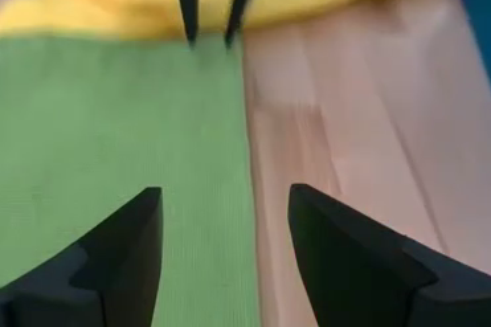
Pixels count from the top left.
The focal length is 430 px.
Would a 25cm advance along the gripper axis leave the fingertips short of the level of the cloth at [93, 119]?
No.
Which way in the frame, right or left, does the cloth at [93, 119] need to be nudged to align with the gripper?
Right.
